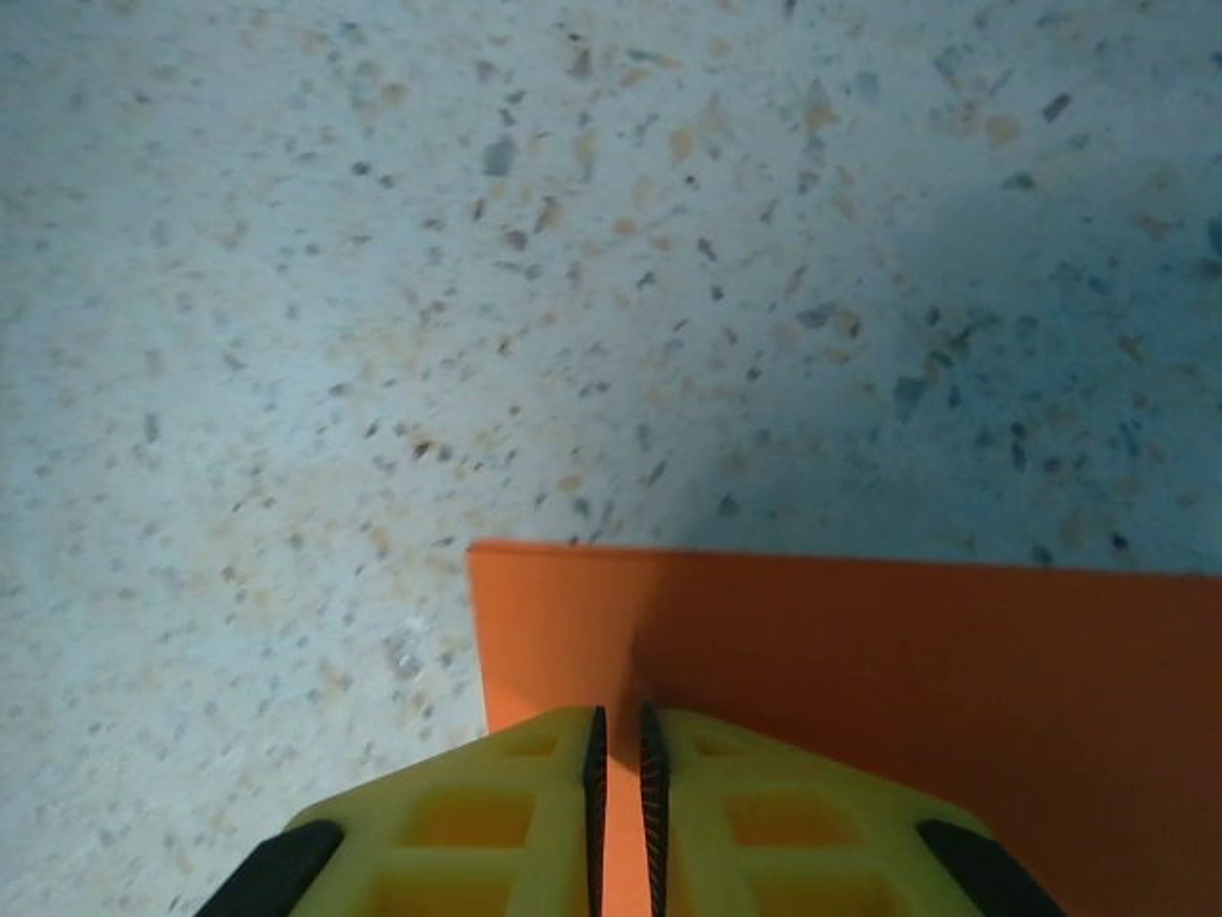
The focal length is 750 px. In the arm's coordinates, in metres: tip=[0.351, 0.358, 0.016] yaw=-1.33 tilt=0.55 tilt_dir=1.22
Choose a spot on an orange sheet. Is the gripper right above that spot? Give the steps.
Orange sheet: at (1045, 698)
Spot straight below the gripper: (636, 731)
Offset right in the image ≈ 0.045 m
Offset up in the image ≈ 0.014 m
Image right, in the arm's axes = (cos(yaw), sin(yaw)) = (cos(-1.33), sin(-1.33)) = (0.238, -0.971)
Image up, in the arm's axes = (-sin(yaw), cos(yaw)) = (0.971, 0.238)
Move = offset right * image right + offset up * image up = 0.045 * (0.238, -0.971) + 0.014 * (0.971, 0.238) = (0.024, -0.040) m
Goal = tip + move = (0.351, 0.358) + (0.024, -0.040) = (0.375, 0.318) m
Distance to move = sqrt(0.024^2 + (-0.040)^2) = 0.047 m
Lined up (within 0.02 m)? 0.047 >= 0.02, so no
